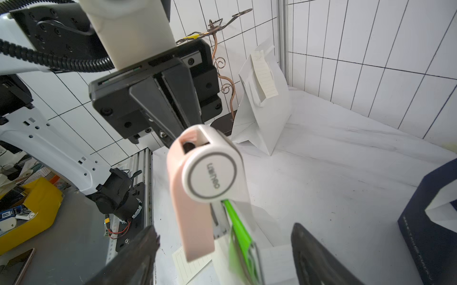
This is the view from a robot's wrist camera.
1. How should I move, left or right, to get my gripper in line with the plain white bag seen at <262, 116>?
right
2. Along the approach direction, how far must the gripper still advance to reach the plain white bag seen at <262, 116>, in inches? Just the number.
14.3
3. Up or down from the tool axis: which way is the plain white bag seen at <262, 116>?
down
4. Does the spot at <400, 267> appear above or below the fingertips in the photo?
below
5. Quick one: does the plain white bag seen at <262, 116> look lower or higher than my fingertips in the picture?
higher
